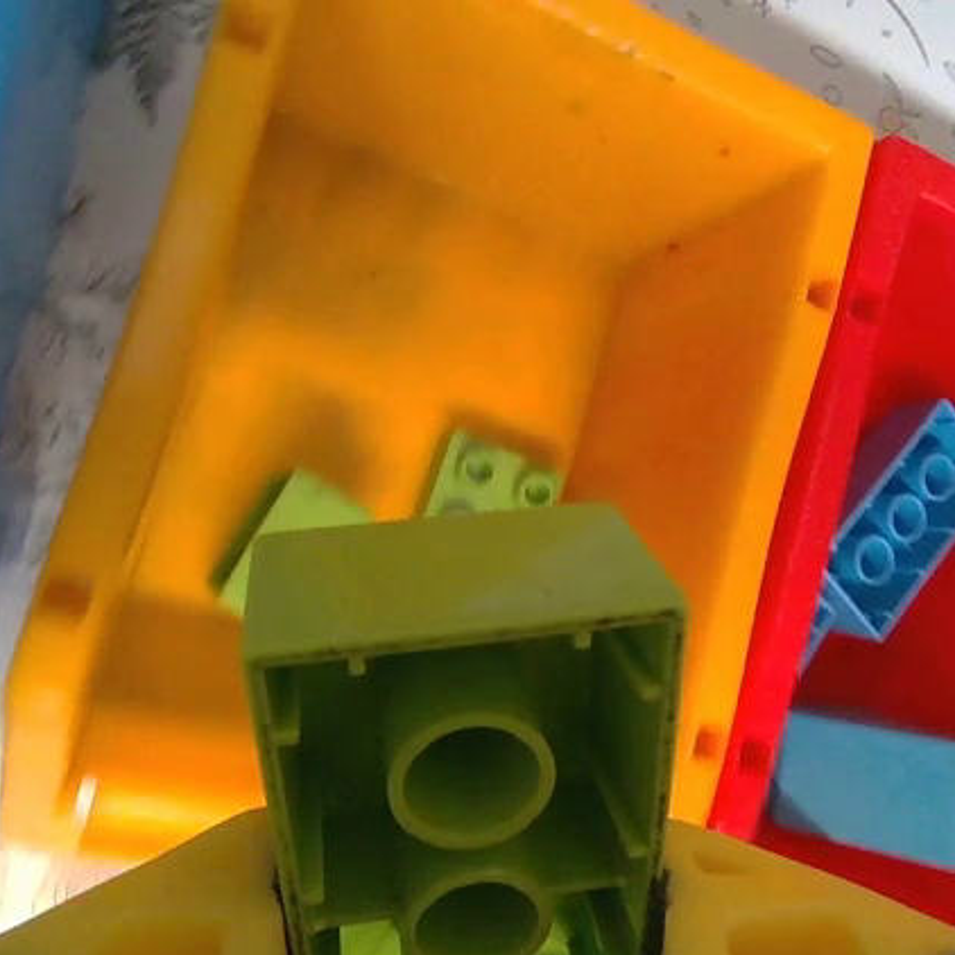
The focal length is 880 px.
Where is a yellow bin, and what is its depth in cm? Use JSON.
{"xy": [535, 225], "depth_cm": 22.0}
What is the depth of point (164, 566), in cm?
20.1
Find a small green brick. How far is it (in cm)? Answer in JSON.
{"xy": [480, 476], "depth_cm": 21.7}
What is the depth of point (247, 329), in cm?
20.4
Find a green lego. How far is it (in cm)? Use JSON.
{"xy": [465, 677], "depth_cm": 7.2}
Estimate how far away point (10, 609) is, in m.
0.193
